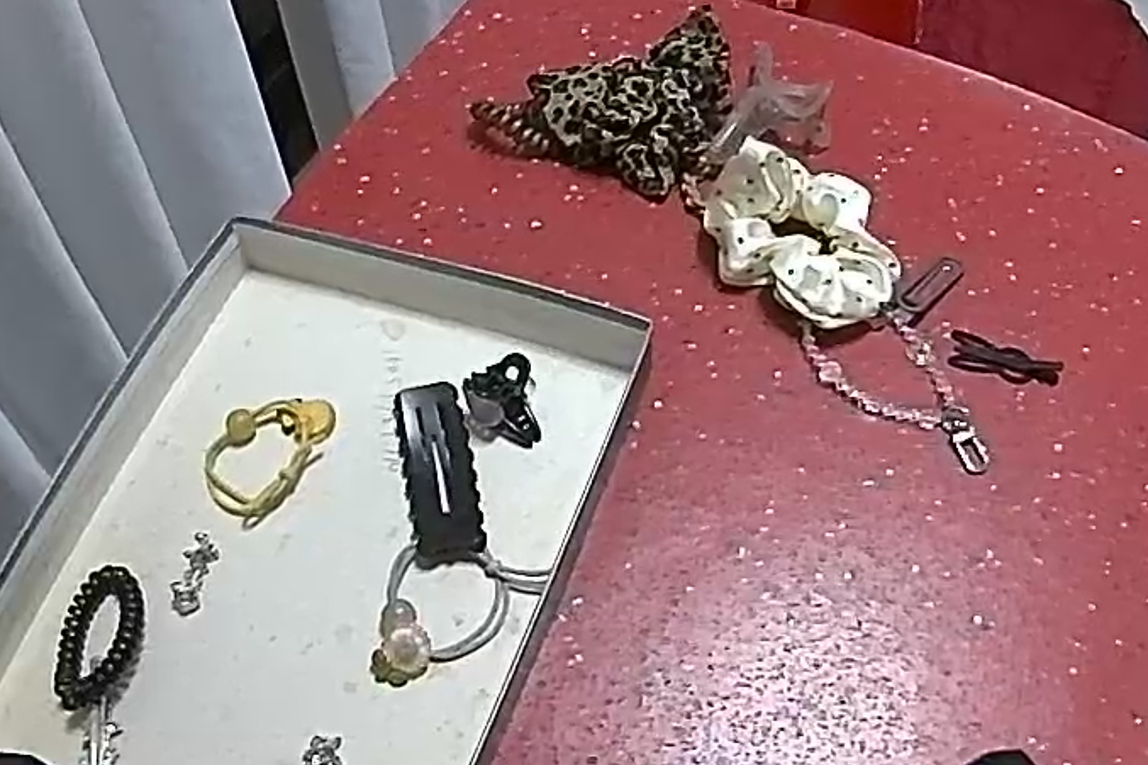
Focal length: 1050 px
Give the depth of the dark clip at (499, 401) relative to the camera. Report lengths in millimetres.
It's 423 mm away.
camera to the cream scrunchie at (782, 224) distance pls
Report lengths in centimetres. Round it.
It's 48 cm away.
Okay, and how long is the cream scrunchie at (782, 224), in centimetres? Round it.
Estimated 10 cm.
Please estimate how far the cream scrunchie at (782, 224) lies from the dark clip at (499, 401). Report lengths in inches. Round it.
It's about 7 in.
